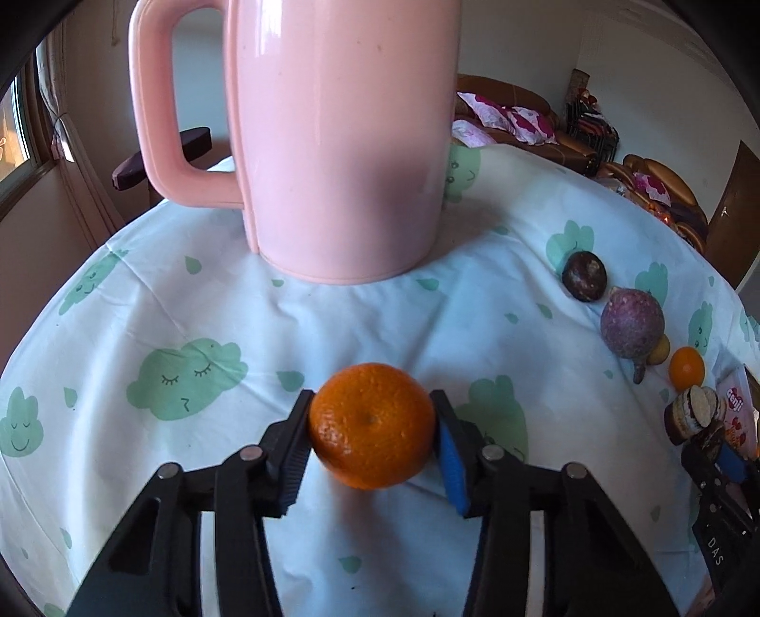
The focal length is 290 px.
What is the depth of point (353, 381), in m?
0.10
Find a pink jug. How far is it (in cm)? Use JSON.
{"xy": [341, 90], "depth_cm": 9.3}
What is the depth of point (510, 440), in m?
0.11
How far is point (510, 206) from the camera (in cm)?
20.0
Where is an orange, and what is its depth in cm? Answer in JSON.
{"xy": [370, 418], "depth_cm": 9.1}
